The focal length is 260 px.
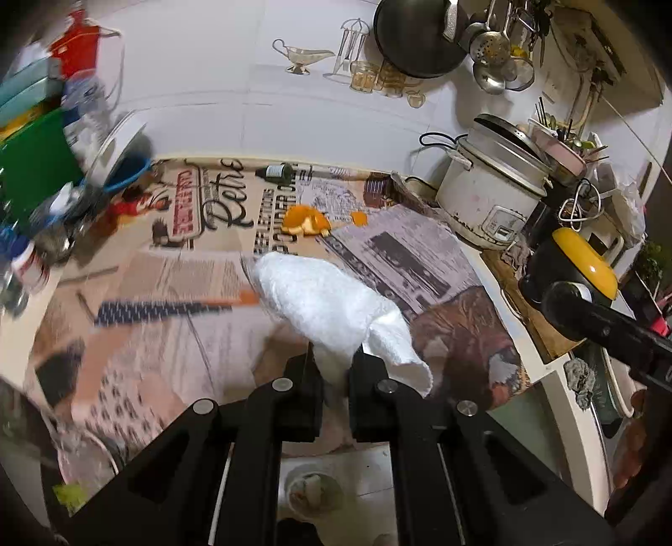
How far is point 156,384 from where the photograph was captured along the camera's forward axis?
21.0 centimetres

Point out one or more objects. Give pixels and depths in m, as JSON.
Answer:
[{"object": "crumpled white paper towel", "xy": [332, 311], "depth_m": 0.100}]

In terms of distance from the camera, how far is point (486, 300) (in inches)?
16.99

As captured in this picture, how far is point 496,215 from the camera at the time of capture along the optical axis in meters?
0.474

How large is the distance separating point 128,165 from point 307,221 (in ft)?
1.498

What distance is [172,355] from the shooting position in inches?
9.40

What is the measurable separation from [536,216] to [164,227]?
37.42 inches

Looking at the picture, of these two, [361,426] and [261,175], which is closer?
[361,426]

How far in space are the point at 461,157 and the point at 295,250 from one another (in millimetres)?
409

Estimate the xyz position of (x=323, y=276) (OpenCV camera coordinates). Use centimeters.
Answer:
(-0.5, 0.2, 10.5)

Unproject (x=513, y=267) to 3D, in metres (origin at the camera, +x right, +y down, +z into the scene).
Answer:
(0.412, -0.007, 0.500)

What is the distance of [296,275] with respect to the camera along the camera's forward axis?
106mm

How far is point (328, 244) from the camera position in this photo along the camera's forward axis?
437 millimetres

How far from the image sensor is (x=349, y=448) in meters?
0.226

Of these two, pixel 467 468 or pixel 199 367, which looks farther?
pixel 199 367

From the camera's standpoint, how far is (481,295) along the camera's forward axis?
0.437 meters

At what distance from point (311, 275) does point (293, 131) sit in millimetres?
534
